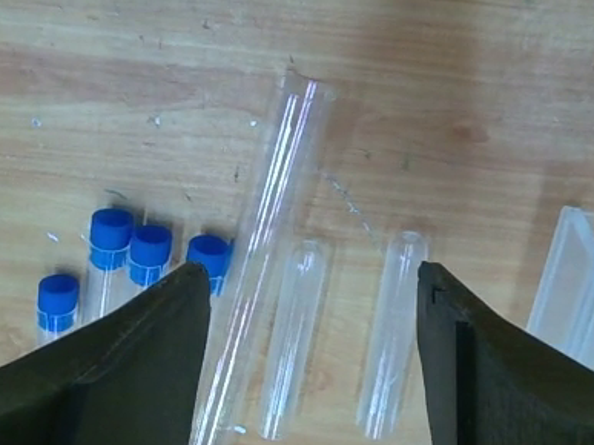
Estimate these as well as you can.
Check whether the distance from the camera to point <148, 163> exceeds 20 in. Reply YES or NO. NO
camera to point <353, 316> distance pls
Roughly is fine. Approx. 22 cm
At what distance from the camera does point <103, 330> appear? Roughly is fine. Approx. 10 cm
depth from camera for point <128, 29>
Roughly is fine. Approx. 19 cm
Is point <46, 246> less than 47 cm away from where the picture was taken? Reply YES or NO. YES
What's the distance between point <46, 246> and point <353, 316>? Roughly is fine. Approx. 11 cm
